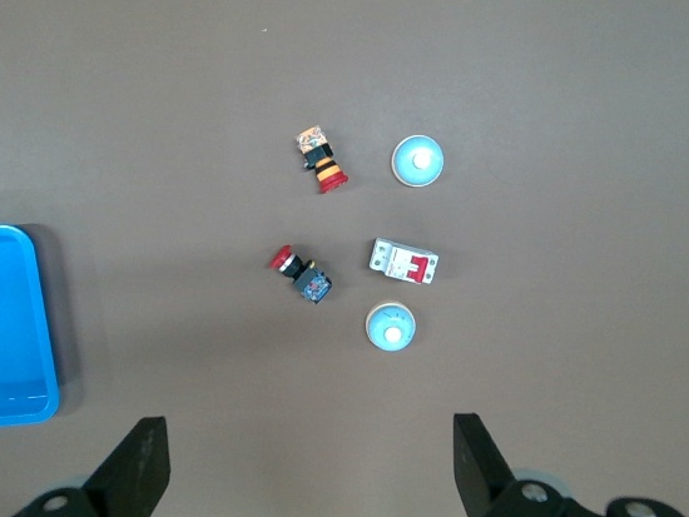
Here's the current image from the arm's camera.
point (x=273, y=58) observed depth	23 in
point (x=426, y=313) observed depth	25 in
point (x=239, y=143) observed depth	24 in
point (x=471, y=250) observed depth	25 in
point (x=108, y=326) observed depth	25 in
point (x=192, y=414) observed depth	26 in
